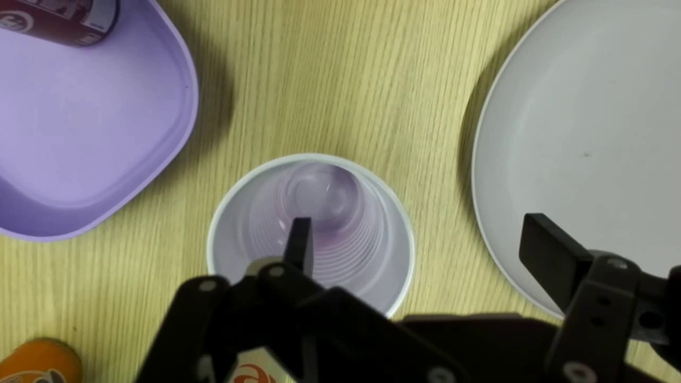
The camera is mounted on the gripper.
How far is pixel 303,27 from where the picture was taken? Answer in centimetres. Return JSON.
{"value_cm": 26.6}
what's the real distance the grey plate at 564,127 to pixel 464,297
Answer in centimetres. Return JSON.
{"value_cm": 14.9}
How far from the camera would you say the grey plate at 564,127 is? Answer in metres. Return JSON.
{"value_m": 0.285}
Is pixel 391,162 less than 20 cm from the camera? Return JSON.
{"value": false}
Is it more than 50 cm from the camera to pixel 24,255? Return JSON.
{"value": false}
